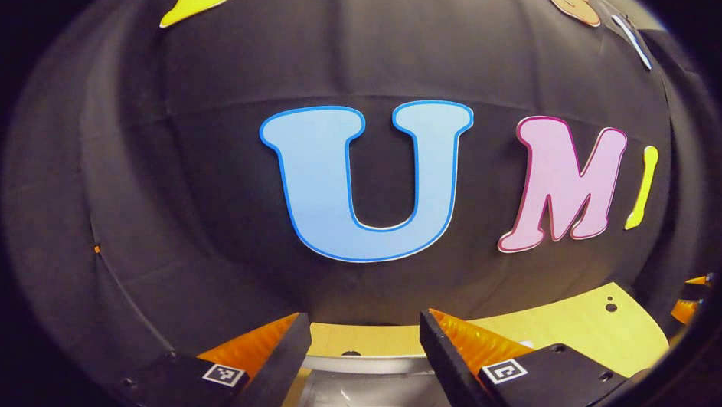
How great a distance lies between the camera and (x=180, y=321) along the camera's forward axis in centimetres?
43.0

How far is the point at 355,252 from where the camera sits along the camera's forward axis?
43.0 centimetres

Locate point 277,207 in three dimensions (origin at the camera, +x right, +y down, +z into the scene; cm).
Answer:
(-14.3, 0.8, 40.4)

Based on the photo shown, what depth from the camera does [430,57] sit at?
0.30m

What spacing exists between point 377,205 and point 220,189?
28.3 cm

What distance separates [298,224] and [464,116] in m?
0.34

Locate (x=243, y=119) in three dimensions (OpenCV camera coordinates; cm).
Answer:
(-18.8, -15.2, 34.0)

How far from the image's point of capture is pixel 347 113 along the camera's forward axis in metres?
0.34

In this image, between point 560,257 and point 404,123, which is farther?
point 560,257

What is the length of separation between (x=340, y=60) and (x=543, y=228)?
52.2 centimetres

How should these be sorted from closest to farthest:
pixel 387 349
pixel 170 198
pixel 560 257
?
pixel 170 198 < pixel 560 257 < pixel 387 349

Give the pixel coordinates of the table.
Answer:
(564, 323)

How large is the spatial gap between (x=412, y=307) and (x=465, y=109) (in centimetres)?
49.6

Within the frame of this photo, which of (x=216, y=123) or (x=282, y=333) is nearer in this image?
(x=282, y=333)

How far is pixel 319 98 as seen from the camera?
0.33 metres

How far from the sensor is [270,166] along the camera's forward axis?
1.223ft

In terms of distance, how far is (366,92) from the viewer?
326mm

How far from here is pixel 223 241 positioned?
0.45 m
